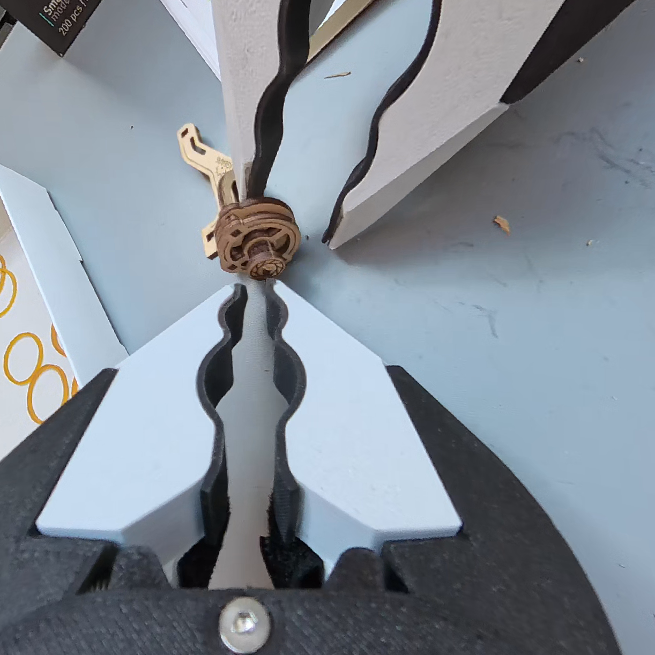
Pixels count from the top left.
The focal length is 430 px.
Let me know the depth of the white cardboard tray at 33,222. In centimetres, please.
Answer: Around 18 centimetres.
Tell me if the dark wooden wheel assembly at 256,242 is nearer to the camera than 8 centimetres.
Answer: Nope.
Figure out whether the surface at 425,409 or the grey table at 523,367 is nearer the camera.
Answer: The surface at 425,409.
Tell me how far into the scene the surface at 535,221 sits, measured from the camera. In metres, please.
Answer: Around 0.14 metres.
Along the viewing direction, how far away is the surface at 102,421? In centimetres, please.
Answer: Around 8 centimetres.
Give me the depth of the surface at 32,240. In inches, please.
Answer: Around 7 inches.
